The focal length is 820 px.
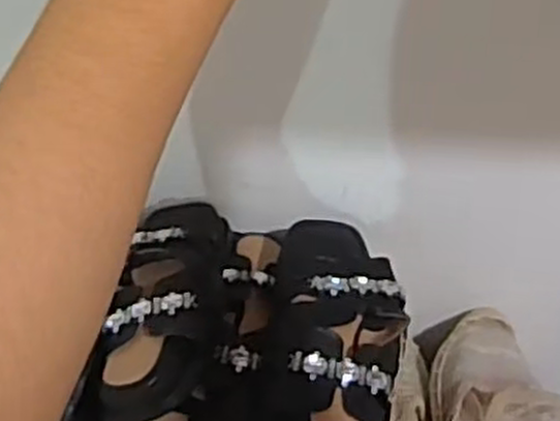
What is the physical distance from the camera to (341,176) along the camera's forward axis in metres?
0.77

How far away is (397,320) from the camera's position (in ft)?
2.28

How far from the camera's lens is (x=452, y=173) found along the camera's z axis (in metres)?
0.75

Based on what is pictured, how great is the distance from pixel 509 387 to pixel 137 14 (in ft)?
1.77

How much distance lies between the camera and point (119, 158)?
248 mm

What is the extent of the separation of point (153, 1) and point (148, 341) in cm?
41.8

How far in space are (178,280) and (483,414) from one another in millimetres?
268

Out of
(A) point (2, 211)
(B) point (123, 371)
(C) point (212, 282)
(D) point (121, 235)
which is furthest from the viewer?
(C) point (212, 282)

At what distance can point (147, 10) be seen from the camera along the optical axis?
9.26 inches

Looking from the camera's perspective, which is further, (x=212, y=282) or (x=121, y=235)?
(x=212, y=282)

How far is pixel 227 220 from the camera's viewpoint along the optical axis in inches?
30.70

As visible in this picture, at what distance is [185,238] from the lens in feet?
2.30

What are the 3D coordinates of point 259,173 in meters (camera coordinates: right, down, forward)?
(-0.019, -0.034, 0.764)

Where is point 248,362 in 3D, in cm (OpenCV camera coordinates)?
(-2.5, 12.2, 65.3)

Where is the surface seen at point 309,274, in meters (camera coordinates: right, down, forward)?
(0.025, 0.055, 0.696)

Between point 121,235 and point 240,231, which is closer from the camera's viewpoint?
point 121,235

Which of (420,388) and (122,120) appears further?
(420,388)

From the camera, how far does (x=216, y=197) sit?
2.537ft

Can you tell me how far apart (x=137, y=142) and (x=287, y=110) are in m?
0.48

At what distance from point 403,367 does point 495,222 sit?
0.525 ft

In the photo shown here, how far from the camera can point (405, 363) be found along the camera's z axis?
788mm

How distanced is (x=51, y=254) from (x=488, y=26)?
509 mm

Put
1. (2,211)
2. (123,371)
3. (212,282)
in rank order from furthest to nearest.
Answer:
(212,282)
(123,371)
(2,211)
